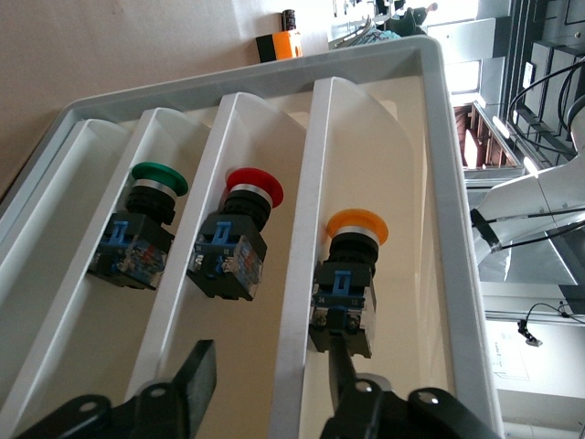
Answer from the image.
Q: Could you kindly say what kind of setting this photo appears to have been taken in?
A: It appears to be an indoor workshop or lab with equipment and cables in the background.
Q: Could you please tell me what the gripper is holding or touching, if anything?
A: Possibly the orange-topped push button.
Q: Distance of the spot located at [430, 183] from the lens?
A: 160 millimetres
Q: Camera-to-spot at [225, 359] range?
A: 198 millimetres
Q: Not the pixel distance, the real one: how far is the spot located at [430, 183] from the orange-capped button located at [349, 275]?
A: 56 millimetres
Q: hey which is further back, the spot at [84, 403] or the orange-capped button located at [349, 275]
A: the orange-capped button located at [349, 275]
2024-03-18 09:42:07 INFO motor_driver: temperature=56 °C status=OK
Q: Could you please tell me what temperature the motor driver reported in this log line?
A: 56 °C
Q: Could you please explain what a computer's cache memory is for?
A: Cache memory keeps frequently used data close to the processor so that it can be accessed more quickly.
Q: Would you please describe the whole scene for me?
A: A light-coloured tray with several long compartments holds push-button switches with coloured caps, and dark gripper fingers reach in from the bottom edge. Another small orange and black object lies beyond the tray on a tan surface. A cluttered indoor workspace with cables and bright lights is visible in the background.
